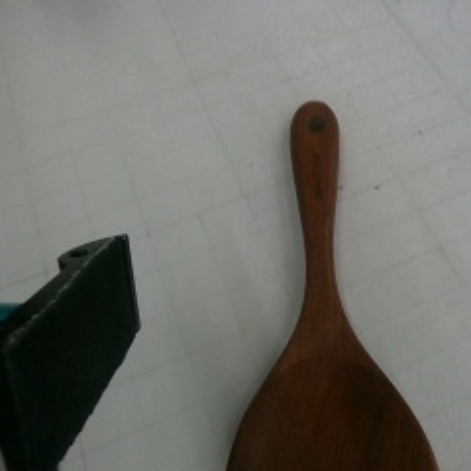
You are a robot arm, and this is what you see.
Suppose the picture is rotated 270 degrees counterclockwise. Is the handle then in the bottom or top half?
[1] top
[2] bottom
2
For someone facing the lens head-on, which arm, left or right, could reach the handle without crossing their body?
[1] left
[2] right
1
